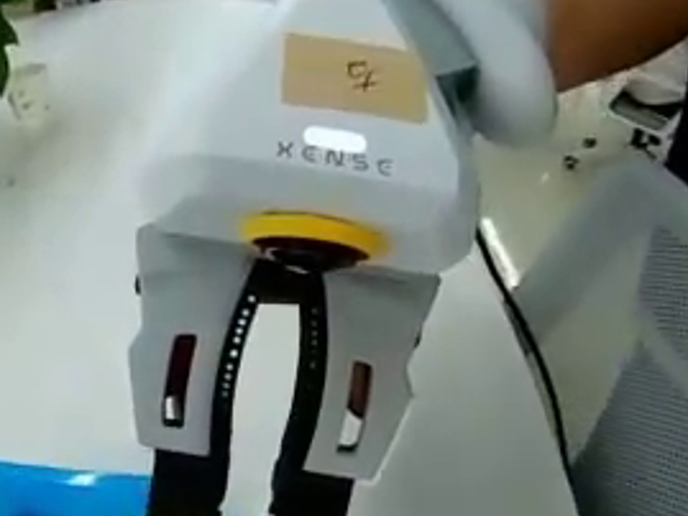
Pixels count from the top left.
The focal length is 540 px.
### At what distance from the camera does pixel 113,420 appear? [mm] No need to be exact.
304 millimeters

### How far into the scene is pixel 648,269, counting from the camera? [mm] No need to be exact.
329 millimeters

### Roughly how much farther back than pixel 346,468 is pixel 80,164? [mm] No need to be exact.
407 millimeters

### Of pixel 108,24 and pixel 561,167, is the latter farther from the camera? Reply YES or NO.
YES

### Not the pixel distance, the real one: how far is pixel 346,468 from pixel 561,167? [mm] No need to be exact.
2388 millimeters

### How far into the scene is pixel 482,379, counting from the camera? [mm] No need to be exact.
357 millimeters

